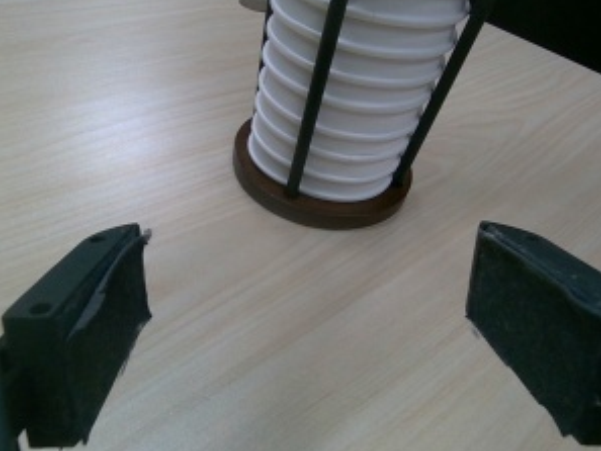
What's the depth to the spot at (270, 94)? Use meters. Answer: It's roughly 0.213 m from the lens.
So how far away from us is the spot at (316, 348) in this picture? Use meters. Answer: 0.184 m from the camera.
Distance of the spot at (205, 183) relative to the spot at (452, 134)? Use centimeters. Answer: They're about 19.3 cm apart.
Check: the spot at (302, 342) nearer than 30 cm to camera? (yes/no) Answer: yes
